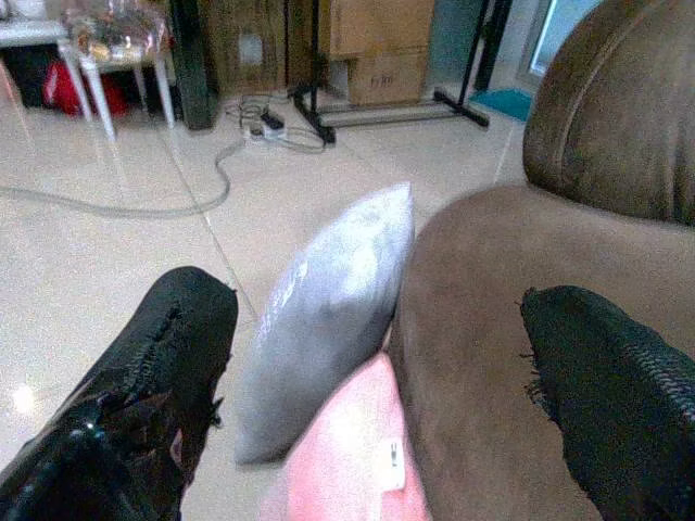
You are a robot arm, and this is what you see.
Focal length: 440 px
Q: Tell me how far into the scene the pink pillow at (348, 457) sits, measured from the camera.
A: Relative to the camera, the pink pillow at (348, 457) sits at a depth of 0.330m.
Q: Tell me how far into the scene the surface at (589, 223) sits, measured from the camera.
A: Relative to the camera, the surface at (589, 223) sits at a depth of 0.504m.
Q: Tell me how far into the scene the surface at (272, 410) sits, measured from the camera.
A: Relative to the camera, the surface at (272, 410) sits at a depth of 0.568m.
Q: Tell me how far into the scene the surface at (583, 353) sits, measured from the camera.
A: Relative to the camera, the surface at (583, 353) sits at a depth of 0.080m.
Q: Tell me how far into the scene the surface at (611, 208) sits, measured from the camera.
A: Relative to the camera, the surface at (611, 208) sits at a depth of 0.558m.
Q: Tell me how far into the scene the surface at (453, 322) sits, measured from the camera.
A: Relative to the camera, the surface at (453, 322) sits at a depth of 0.383m.
